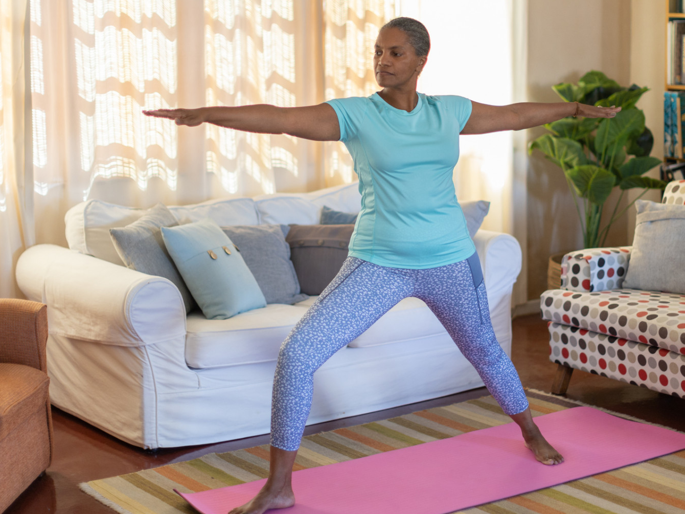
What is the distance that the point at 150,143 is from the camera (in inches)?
186

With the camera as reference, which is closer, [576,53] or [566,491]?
[566,491]

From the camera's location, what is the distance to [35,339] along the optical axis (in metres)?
3.47

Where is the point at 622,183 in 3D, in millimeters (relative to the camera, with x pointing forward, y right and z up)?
(5548, 1490, 389)

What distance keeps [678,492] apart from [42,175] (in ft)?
9.29

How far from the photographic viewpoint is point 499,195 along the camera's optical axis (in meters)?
5.66

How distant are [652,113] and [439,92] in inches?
57.6

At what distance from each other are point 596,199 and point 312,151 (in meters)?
1.55

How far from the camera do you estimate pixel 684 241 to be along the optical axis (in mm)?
4262

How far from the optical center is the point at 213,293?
4.03 metres

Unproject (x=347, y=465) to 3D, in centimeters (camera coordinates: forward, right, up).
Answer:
(356, 2, -70)

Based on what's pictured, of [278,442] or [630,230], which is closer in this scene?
[278,442]

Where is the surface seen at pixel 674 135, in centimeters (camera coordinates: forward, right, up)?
(567, 181, 66)

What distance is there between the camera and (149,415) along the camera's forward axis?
3.77 metres

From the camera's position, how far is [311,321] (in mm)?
3034

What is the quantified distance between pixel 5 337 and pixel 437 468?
146 centimetres

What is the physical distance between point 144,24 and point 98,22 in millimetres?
201

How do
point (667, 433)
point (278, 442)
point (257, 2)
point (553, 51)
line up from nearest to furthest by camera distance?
point (278, 442) → point (667, 433) → point (257, 2) → point (553, 51)

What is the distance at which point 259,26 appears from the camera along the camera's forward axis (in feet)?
16.1

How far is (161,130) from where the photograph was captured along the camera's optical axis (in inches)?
187

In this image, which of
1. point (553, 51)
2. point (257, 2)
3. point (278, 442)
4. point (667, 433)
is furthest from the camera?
point (553, 51)

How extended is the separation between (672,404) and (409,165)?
74.3 inches

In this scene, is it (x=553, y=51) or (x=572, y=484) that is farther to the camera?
(x=553, y=51)
